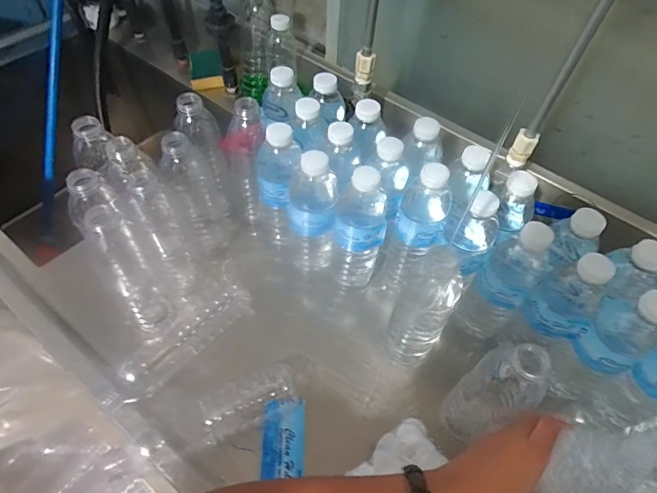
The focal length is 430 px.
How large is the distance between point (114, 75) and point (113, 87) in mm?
31

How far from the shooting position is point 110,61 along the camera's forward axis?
1.008 meters

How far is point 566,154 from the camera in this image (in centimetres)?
64.4

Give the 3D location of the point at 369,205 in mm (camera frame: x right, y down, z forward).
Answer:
(48, -48, 490)

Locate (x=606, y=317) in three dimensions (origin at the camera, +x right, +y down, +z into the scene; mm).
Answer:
(288, 74, 438)

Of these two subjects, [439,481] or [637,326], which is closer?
[439,481]

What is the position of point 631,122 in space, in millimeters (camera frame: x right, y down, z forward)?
(427, -175, 594)

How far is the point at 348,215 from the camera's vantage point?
51.1 centimetres

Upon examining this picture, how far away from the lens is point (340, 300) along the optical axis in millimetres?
635

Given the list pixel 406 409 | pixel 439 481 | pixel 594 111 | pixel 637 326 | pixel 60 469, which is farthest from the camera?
pixel 60 469

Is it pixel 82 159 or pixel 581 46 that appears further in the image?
pixel 82 159

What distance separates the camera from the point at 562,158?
0.648 meters

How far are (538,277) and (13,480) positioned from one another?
105.9 cm

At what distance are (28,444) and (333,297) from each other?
720 millimetres

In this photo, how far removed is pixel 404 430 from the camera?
49.9 centimetres

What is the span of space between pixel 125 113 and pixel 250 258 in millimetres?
721

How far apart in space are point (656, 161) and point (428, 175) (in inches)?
14.59

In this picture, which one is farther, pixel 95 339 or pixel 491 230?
pixel 95 339

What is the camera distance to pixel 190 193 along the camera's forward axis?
58.0 cm

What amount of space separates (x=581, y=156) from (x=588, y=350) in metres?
0.327

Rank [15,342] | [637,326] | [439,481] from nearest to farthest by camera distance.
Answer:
[439,481]
[637,326]
[15,342]

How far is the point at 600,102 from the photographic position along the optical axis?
600 mm

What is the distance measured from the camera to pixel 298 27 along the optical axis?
92.8 centimetres
